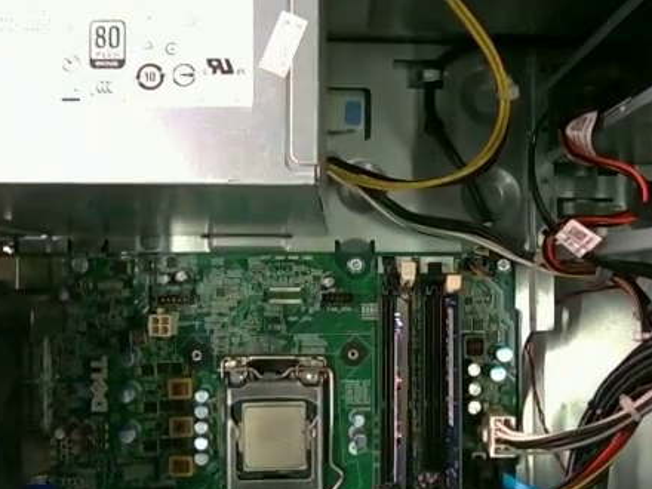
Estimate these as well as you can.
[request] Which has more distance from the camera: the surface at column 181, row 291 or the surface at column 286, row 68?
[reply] the surface at column 181, row 291
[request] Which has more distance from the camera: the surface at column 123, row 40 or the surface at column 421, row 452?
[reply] the surface at column 421, row 452
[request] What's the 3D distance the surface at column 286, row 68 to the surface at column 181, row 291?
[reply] 6.5 in
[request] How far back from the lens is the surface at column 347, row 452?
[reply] 11.0 in
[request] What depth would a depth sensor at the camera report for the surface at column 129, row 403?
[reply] 11.2 in
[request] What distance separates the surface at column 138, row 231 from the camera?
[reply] 11.2 in
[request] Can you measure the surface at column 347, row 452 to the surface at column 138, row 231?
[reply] 5.7 in
